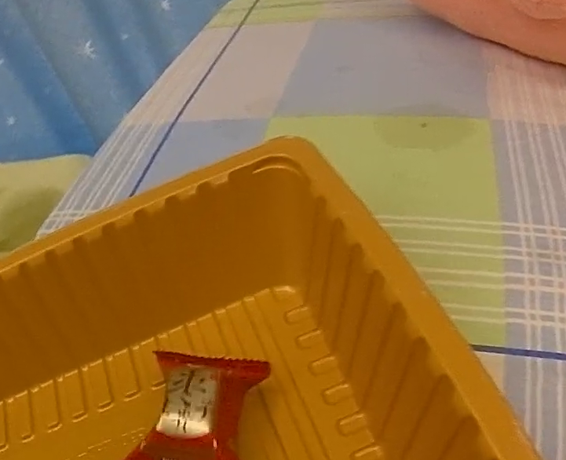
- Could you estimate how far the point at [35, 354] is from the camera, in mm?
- about 269 millimetres
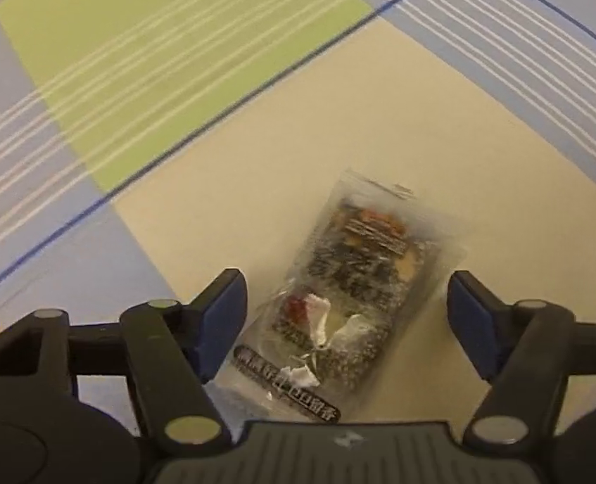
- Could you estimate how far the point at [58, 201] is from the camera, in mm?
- about 200 millimetres
